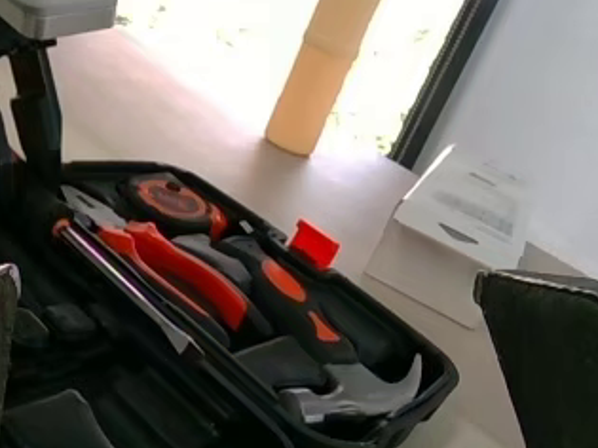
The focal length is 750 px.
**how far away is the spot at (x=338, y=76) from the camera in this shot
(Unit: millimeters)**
720 millimeters

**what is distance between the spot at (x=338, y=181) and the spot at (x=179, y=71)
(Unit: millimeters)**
287 millimeters

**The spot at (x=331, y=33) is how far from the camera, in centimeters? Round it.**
68 centimeters

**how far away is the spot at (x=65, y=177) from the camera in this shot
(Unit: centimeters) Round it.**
40 centimeters

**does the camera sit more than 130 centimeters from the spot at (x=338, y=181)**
no

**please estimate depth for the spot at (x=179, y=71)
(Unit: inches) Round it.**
36 inches

